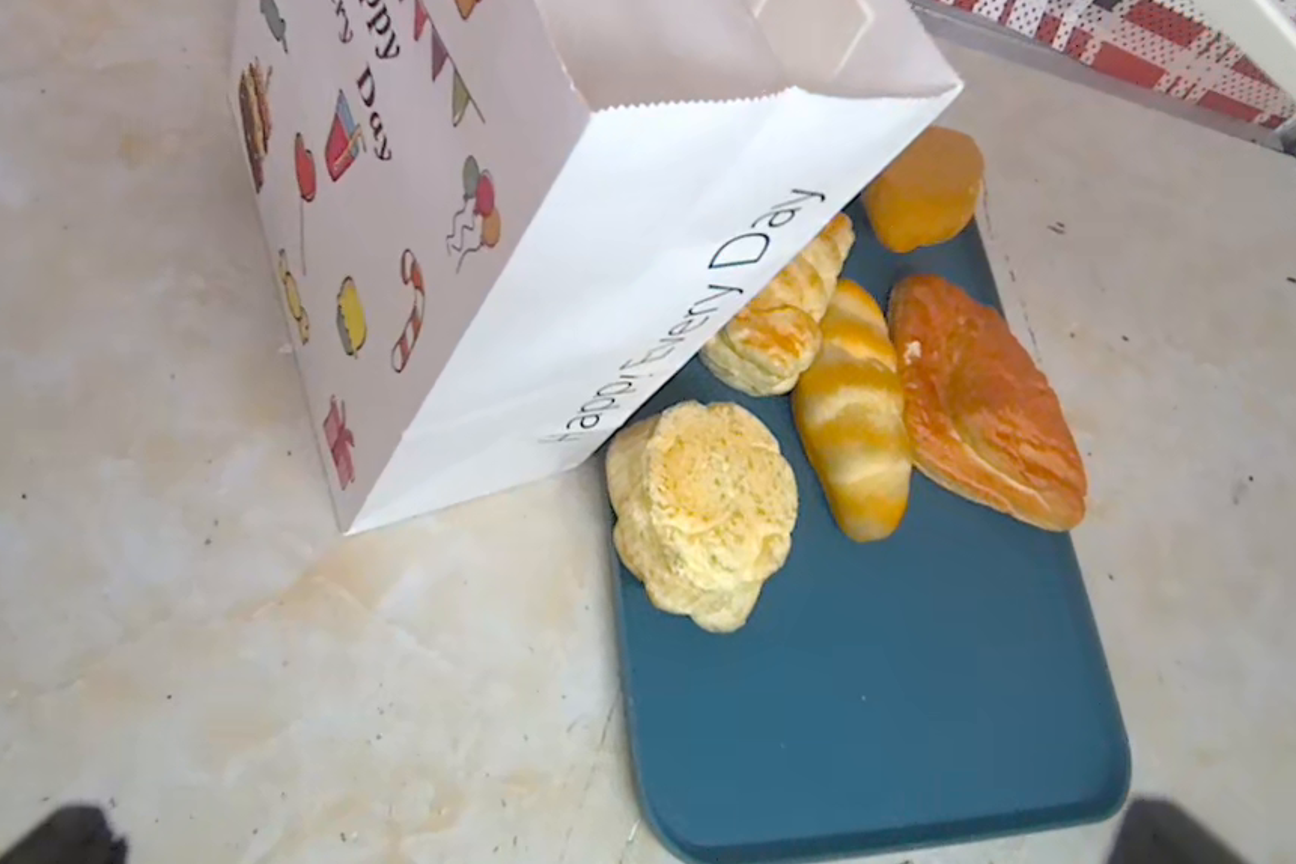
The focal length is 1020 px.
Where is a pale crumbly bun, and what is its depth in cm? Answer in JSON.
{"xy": [697, 470], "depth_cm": 43.1}
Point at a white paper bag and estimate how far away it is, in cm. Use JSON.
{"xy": [556, 143], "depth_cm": 21.8}
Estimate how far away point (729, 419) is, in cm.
45.0
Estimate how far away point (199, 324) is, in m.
0.432
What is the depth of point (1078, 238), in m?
0.695
